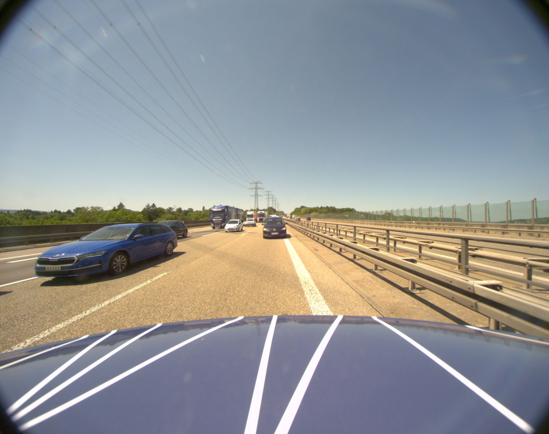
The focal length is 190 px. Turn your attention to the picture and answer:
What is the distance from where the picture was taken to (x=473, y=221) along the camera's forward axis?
939 inches

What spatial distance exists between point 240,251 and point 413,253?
27.0ft

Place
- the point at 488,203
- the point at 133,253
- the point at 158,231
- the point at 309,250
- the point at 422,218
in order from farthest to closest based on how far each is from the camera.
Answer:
the point at 422,218 > the point at 488,203 > the point at 309,250 > the point at 158,231 > the point at 133,253

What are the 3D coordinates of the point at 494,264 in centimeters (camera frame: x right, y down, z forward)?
(454, 94, 400)

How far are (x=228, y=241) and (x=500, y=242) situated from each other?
64.5 ft

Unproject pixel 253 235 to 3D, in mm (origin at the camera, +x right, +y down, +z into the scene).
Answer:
(-2105, 1562, 18561)

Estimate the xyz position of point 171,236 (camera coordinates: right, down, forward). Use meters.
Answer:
(-4.67, 0.76, 8.67)

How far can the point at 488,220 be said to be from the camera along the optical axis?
2190 centimetres

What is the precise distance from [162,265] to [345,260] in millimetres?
6725

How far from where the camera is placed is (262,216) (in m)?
66.3

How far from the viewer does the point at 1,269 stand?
23.6 feet

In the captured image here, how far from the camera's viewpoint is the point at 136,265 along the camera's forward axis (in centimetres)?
629

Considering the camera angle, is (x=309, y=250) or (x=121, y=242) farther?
(x=309, y=250)

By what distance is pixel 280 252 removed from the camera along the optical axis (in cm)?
923

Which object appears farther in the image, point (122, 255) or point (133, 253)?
point (133, 253)

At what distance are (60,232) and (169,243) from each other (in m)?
13.8

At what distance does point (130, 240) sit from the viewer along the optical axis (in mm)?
6206

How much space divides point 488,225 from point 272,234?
25.5 m

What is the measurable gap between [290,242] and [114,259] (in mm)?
9192

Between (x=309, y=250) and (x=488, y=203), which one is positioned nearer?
(x=309, y=250)

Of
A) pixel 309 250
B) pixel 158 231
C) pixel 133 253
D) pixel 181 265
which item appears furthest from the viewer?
pixel 309 250

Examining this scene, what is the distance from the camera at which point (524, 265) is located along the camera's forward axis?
389 cm

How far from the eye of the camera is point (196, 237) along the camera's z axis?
17649 millimetres
